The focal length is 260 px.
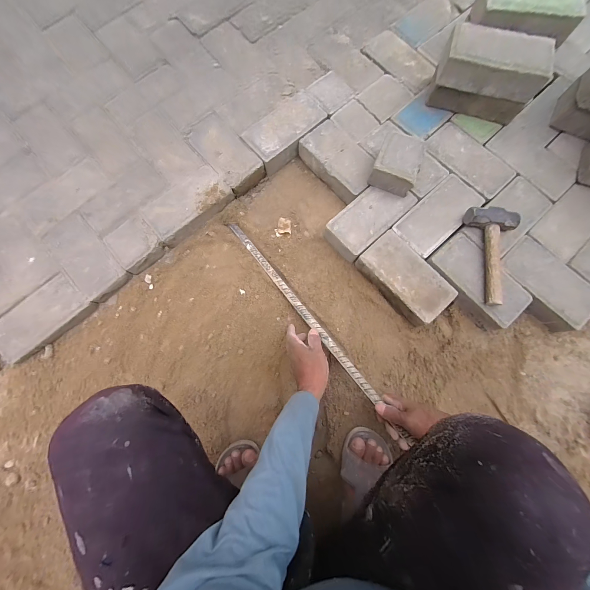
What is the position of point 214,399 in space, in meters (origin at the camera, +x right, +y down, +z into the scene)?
(-0.176, 0.226, 0.569)

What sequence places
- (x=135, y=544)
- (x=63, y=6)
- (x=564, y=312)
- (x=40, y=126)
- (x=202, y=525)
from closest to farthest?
(x=135, y=544), (x=202, y=525), (x=564, y=312), (x=40, y=126), (x=63, y=6)

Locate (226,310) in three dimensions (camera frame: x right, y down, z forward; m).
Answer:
(-0.160, 0.036, 0.619)

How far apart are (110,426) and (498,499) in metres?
0.344

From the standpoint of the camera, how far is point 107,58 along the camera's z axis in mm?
732

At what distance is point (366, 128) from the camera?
0.659 m

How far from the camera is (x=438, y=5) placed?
29.54 inches

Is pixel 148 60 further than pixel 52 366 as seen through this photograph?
Yes

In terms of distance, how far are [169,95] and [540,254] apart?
0.982 meters

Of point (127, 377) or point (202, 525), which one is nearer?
point (202, 525)

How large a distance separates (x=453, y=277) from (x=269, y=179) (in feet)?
1.667

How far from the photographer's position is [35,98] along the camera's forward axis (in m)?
0.712

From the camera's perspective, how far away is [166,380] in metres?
0.585

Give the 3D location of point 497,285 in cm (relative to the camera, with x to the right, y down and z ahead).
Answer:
(41.5, -1.9, 53.7)

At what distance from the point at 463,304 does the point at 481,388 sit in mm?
184

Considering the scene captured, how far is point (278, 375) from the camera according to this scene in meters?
0.581

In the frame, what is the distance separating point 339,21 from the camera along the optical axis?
2.460 ft

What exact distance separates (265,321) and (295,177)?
0.386m

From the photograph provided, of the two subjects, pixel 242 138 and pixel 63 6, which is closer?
pixel 242 138

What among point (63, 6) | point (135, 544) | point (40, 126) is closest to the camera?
point (135, 544)

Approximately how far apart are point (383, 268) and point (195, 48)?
78.8cm

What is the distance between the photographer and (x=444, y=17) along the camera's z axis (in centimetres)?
73.9

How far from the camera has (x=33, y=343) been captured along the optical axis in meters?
0.575
